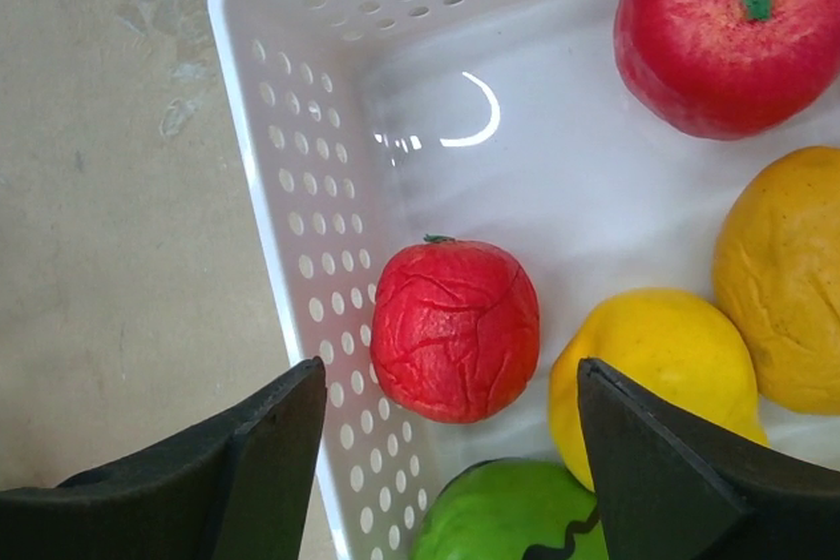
Input: Without touching the camera, which way should the white basket at (285, 129) be moved sideways so that it's centred horizontally in the frame?
Output: Right
Input: Left or right: which way does the wrinkled red fruit at (456, 331) travel to reach the white basket at (285, 129) in this shot?
Output: Left
Input: To reach the white basket at (285, 129), which vertical direction in the picture must the wrinkled red fruit at (456, 331) travel?
Output: Up
Input: Does pushing the gripper 5 cm ahead make its fingertips undershoot the white basket at (285, 129)? Answer yes or no.
Output: Yes
